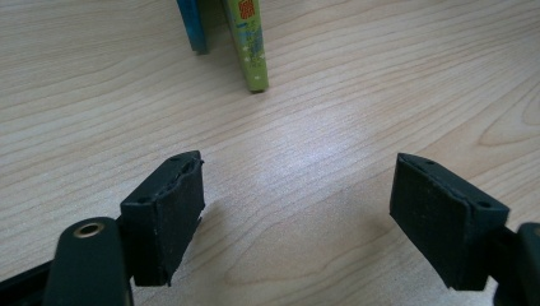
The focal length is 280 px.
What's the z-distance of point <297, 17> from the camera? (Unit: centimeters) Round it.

about 18 centimeters

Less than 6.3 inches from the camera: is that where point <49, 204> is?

yes

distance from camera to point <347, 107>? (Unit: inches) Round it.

about 5 inches

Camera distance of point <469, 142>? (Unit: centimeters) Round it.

about 13 centimeters

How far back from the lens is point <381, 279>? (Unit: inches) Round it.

about 4 inches

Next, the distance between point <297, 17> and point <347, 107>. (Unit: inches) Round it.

about 3 inches

